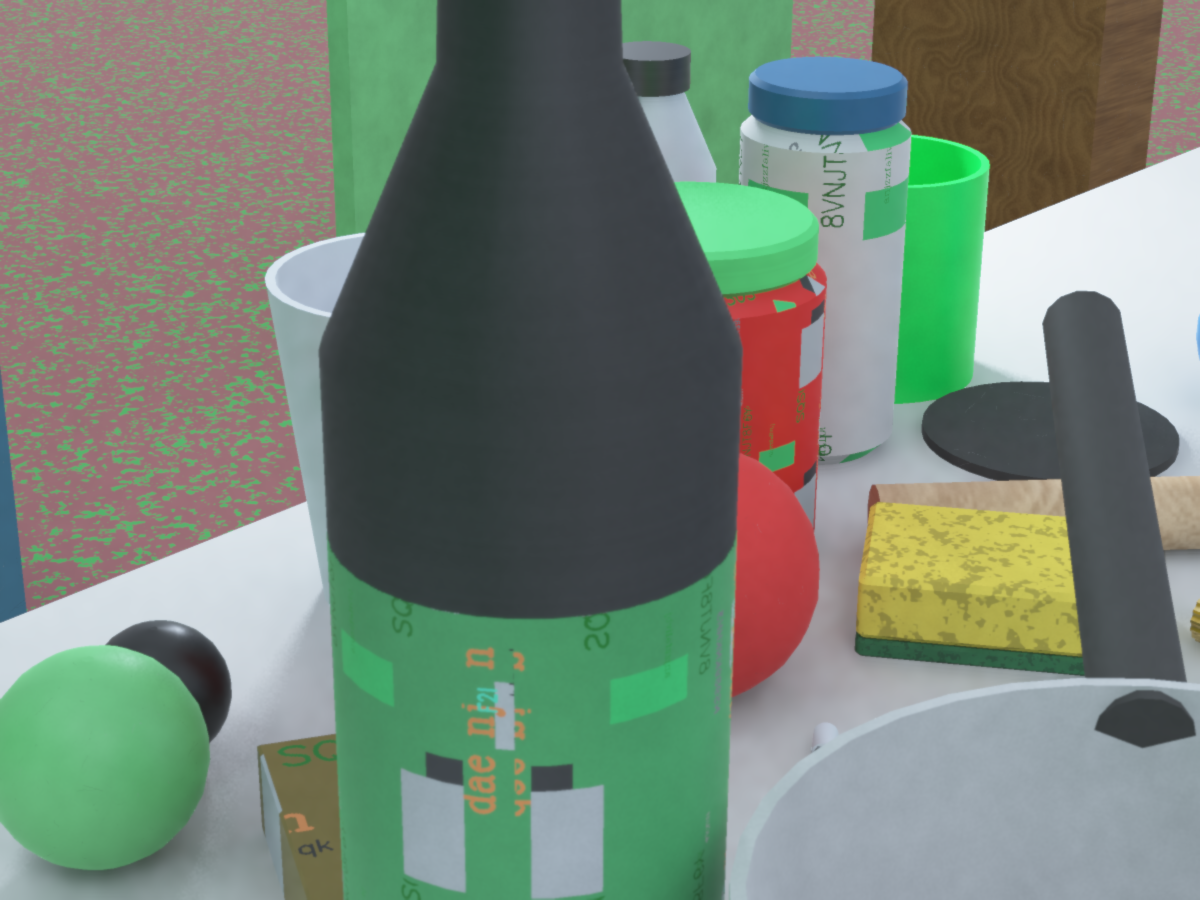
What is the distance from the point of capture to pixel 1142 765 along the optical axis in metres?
0.479

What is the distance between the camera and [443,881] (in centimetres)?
40.5

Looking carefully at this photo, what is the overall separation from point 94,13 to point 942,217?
12.970 ft

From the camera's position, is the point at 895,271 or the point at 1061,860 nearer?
the point at 1061,860

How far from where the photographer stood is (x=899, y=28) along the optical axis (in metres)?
2.337

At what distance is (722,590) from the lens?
40.3 centimetres

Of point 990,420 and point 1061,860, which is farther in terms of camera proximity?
point 990,420

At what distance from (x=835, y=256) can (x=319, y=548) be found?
0.210 metres

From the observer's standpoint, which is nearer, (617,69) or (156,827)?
(617,69)

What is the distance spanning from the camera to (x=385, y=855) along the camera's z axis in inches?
16.21

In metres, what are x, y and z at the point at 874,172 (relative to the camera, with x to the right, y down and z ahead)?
(0.094, -0.095, 0.766)

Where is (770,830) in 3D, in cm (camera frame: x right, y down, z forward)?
(3.3, 7.3, 42.7)

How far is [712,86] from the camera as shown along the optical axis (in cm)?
297.6

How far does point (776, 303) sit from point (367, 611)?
0.315m

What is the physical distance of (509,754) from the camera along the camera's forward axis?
0.391m

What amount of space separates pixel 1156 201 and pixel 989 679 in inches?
20.22

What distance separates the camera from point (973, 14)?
227.0 centimetres
